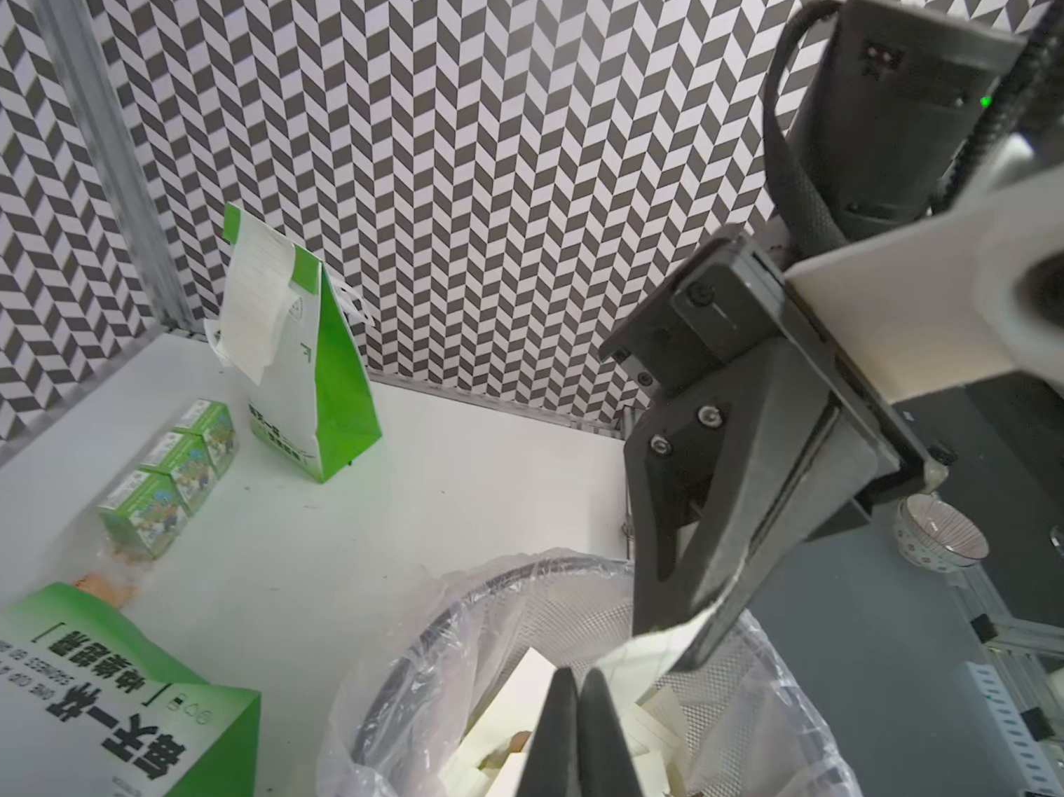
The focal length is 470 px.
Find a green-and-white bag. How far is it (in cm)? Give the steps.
Position in the image: (280, 335)
Opposite edges: (224, 361), (344, 318)
Apparent span = √((344 - 224)² + (361 - 318)²) = 127 px
Physical span ≈ 13.5 cm
Depth = focal length · physical span / apparent span = 470 · 13.5 / 127 = 50.0 cm
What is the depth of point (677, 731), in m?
0.308
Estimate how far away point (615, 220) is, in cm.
60.5
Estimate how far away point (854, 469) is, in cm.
12.4
